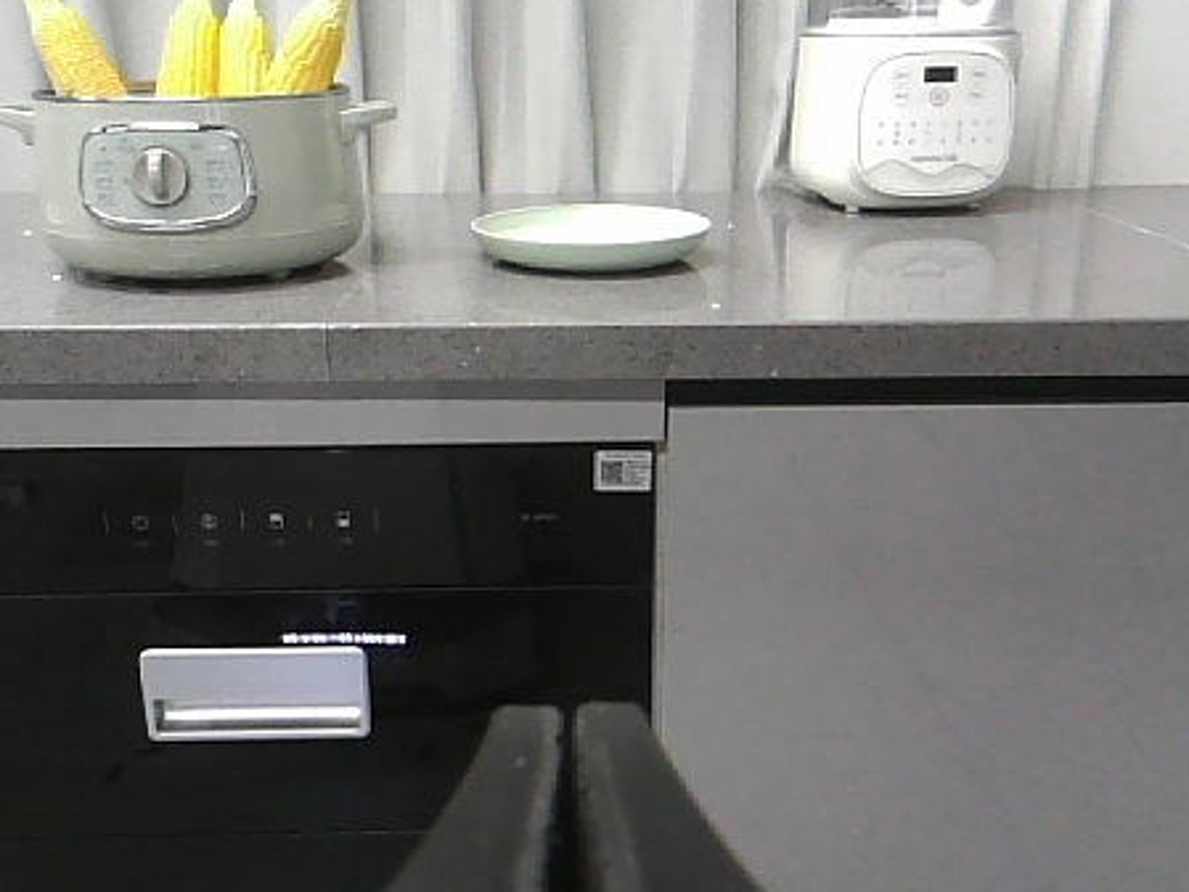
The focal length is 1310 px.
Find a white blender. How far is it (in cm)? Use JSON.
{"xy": [904, 78], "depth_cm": 123.3}
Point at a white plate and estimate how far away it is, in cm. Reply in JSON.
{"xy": [634, 250], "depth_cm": 100.3}
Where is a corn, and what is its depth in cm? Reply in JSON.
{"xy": [303, 67], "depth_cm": 99.3}
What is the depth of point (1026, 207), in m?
1.34
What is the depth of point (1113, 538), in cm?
93.9
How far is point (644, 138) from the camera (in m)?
1.47
